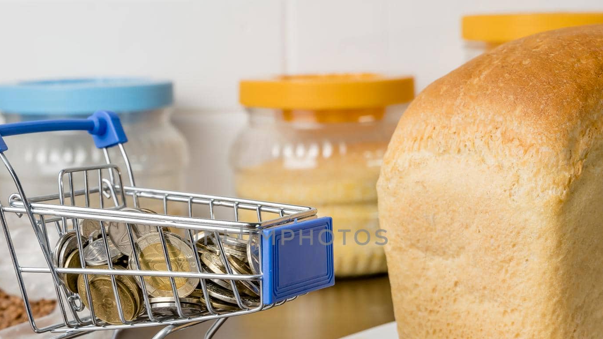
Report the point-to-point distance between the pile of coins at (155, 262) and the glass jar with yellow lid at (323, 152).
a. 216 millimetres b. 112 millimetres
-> a.
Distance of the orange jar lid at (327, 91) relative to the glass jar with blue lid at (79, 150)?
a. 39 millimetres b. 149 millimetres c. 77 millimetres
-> b.
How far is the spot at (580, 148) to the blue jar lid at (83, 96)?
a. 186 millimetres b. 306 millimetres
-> b.
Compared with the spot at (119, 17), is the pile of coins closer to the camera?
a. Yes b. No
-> a.
